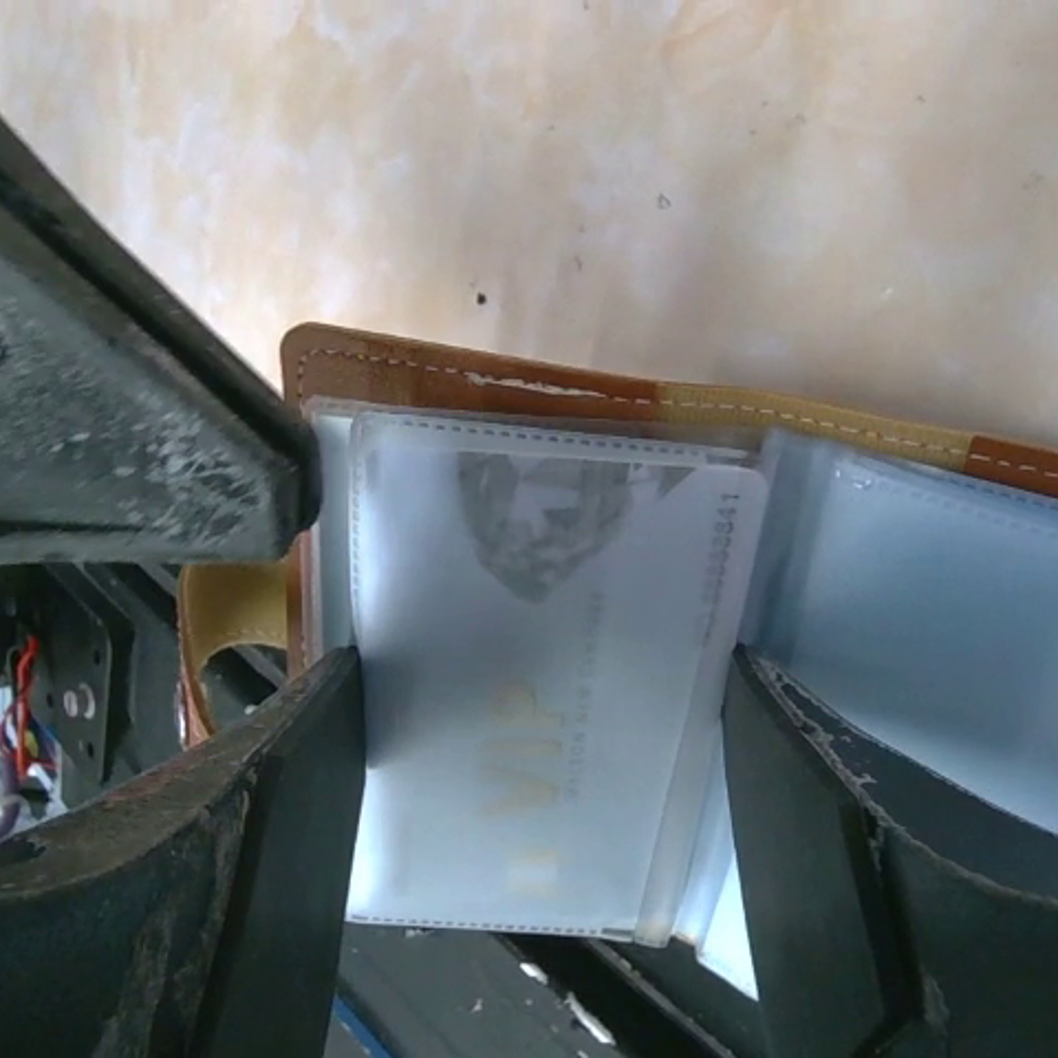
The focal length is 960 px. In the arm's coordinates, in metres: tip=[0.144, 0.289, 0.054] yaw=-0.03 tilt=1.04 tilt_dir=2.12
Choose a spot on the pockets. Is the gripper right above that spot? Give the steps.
Pockets: pixel (1052, 662)
Spot straight below the gripper: (550, 666)
Gap right in the picture ≈ 0.065 m
Gap up in the picture ≈ 0.005 m
Picture right, in the arm's axes = (cos(yaw), sin(yaw)) = (cos(-0.03), sin(-0.03)) = (1.000, -0.030)
Picture up, in the arm's axes = (-sin(yaw), cos(yaw)) = (0.030, 1.000)
Move = gap right · picture right + gap up · picture up = 0.065 · (1.000, -0.030) + 0.005 · (0.030, 1.000) = (0.065, 0.003) m
Target = tip + move = (0.144, 0.289) + (0.065, 0.003) = (0.209, 0.292) m
Length of the move = √(0.065² + 0.003²) = 0.065 m
Lined up (within 0.02 m)? 0.065 ≥ 0.02, so no
